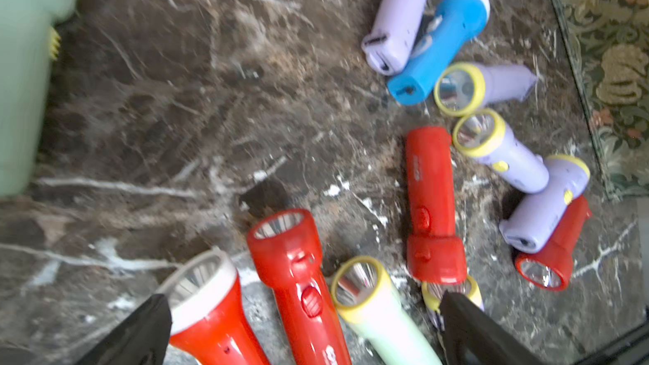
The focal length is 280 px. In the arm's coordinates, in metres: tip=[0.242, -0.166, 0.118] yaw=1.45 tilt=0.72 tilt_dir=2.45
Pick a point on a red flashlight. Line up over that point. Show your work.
Red flashlight: pixel (284, 242)
Where the gripper would land: (237, 246)
Gap right in the picture ≈ 0.018 m
Gap up in the picture ≈ 0.009 m
Picture right, in the arm's axes = (cos(yaw), sin(yaw)) = (cos(1.45), sin(1.45)) = (0.121, 0.993)
Picture up, in the arm's axes = (-sin(yaw), cos(yaw)) = (-0.993, 0.121)
Move = gap right * picture right + gap up * picture up = 0.018 * (0.121, 0.993) + 0.009 * (-0.993, 0.121) = (-0.007, 0.019) m
Target = tip + move = (0.242, -0.166) + (-0.007, 0.019) = (0.235, -0.147) m
Distance to move = sqrt((-0.007)^2 + 0.019^2) = 0.02025 m
Lined up to begin with (within 0.02 m)? 0.02025 >= 0.02, so no
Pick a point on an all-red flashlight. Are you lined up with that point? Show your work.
All-red flashlight: pixel (435, 247)
Where the gripper would land: (237, 246)
Gap right in the picture ≈ 0.150 m
Gap up in the picture ≈ -0.007 m
Picture right, in the arm's axes = (cos(yaw), sin(yaw)) = (cos(1.45), sin(1.45)) = (0.121, 0.993)
Picture up, in the arm's axes = (-sin(yaw), cos(yaw)) = (-0.993, 0.121)
Move = gap right * picture right + gap up * picture up = 0.150 * (0.121, 0.993) + (-0.007) * (-0.993, 0.121) = (0.025, 0.148) m
Target = tip + move = (0.242, -0.166) + (0.025, 0.148) = (0.267, -0.018) m
Distance to move = sqrt(0.025^2 + 0.148^2) = 0.150 m
Lined up (within 0.02 m)? 0.150 >= 0.02, so no
